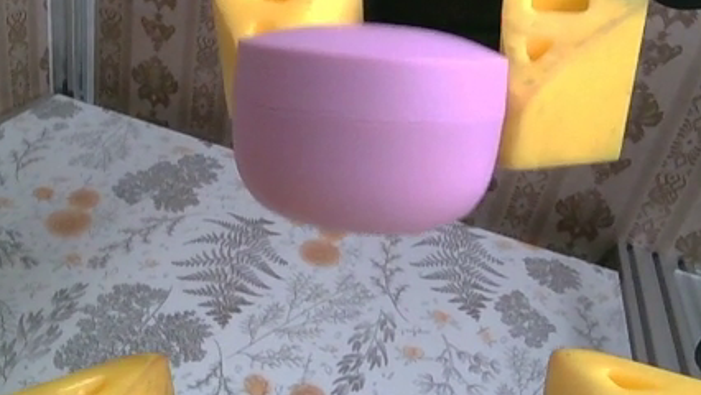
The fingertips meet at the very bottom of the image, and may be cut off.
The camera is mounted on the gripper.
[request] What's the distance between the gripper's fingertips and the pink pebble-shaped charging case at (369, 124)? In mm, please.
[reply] 41 mm
